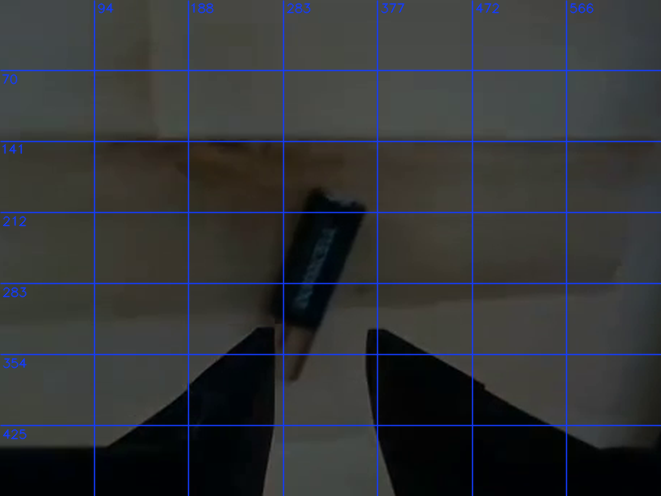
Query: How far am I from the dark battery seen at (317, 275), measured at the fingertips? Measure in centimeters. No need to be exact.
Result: 2
